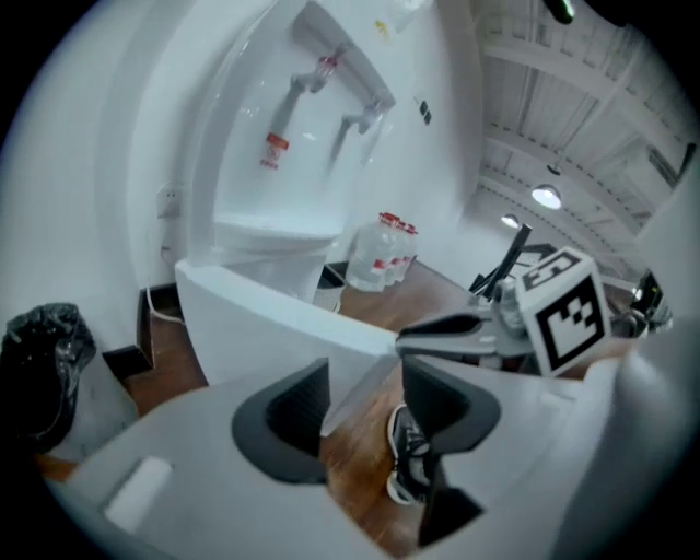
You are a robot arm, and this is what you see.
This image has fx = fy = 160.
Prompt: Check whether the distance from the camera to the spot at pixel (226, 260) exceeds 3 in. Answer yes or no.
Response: Yes

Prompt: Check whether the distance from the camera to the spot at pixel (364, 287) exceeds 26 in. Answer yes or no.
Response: Yes

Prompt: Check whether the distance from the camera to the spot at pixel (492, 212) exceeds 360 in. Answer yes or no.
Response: No

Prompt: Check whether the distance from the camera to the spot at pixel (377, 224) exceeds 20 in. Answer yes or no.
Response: Yes

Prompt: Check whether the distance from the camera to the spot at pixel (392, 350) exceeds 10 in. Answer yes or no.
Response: No

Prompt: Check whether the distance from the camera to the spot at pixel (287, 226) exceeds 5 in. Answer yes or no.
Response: Yes

